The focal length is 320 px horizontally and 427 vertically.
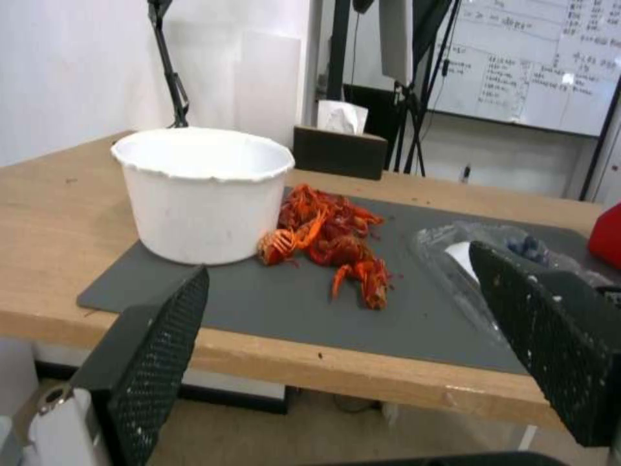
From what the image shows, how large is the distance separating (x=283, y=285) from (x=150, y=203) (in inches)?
6.46

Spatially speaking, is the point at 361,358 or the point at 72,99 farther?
the point at 72,99

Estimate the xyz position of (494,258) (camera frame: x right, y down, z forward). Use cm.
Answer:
(6.2, 0.6, 10.2)

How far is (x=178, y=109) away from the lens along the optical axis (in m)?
0.723

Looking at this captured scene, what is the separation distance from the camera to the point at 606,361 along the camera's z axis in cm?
6.2

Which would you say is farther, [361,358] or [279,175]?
[279,175]

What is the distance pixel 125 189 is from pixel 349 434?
3.252ft

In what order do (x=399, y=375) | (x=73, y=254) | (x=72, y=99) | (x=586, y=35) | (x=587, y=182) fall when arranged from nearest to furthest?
(x=399, y=375) < (x=73, y=254) < (x=72, y=99) < (x=586, y=35) < (x=587, y=182)

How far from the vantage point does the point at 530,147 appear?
293.0 centimetres

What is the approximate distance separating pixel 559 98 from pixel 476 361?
3.084 meters

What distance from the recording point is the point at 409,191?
29.51 inches

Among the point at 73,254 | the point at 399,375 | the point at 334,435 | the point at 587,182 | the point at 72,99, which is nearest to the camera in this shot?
the point at 399,375

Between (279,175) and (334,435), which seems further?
(334,435)

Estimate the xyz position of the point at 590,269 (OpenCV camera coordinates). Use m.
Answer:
(0.460, 0.041, 0.496)

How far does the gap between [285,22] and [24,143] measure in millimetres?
802

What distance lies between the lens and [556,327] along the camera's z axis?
7.5cm

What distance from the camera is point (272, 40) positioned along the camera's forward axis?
77.9 cm

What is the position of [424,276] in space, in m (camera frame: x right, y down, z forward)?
(0.159, 0.041, 0.419)

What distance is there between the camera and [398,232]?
0.532 metres

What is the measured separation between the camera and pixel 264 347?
285 mm

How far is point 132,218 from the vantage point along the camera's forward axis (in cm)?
45.9

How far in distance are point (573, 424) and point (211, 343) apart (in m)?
0.261

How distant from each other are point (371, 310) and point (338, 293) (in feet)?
0.135
